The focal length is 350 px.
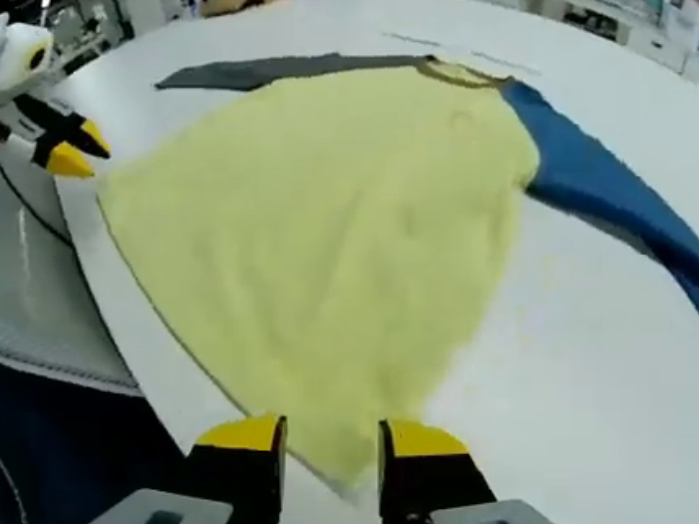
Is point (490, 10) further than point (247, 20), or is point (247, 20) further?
point (247, 20)

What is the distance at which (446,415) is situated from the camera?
0.14m

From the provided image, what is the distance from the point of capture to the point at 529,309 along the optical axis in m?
0.16

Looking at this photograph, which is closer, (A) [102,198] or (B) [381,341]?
(B) [381,341]

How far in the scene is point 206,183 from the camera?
263 millimetres

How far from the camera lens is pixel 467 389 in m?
0.15

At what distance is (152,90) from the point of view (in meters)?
0.49

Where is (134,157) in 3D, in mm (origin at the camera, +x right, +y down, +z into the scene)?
(-246, -121, 330)

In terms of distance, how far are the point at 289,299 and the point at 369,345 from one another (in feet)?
0.17

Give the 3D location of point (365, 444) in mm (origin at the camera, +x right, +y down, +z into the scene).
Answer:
(8, 80, 137)

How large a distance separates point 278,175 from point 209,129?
0.444 feet

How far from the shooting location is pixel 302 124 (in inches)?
11.57

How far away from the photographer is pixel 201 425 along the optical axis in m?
0.15

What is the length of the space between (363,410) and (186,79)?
58.3cm

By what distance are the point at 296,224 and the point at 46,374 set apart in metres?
0.18

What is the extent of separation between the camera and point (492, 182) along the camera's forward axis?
0.22 meters

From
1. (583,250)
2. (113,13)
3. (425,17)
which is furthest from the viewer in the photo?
(113,13)

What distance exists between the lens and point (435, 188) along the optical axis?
0.726 feet

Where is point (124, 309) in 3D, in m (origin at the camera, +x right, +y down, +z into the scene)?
(-0.152, 0.033, 0.198)

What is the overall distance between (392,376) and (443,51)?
499 millimetres

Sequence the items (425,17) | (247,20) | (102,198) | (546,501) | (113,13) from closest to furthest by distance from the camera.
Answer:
(546,501), (102,198), (425,17), (247,20), (113,13)

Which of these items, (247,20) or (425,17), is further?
(247,20)

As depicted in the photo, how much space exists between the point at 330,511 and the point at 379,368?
0.07 metres
